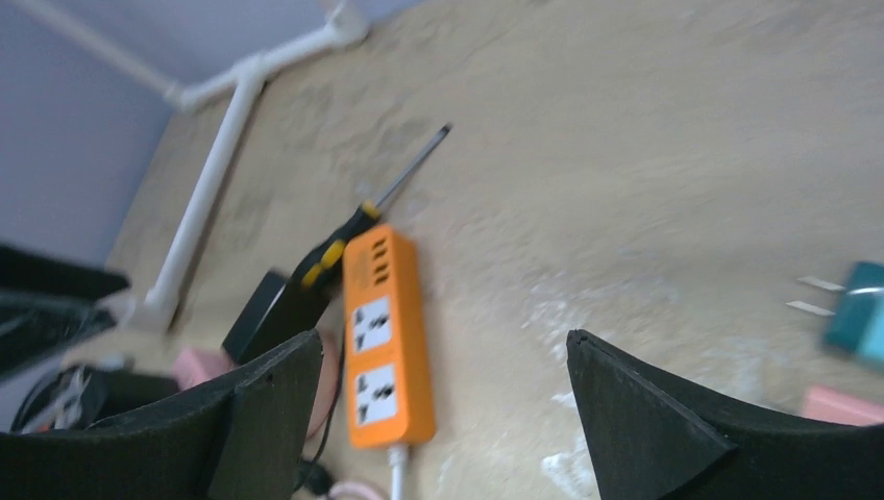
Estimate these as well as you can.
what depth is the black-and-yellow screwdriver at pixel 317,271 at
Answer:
385 mm
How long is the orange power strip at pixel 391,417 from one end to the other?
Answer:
159 mm
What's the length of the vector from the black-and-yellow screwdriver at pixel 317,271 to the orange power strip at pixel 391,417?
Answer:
154 mm
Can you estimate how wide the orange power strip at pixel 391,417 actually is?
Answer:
56 mm
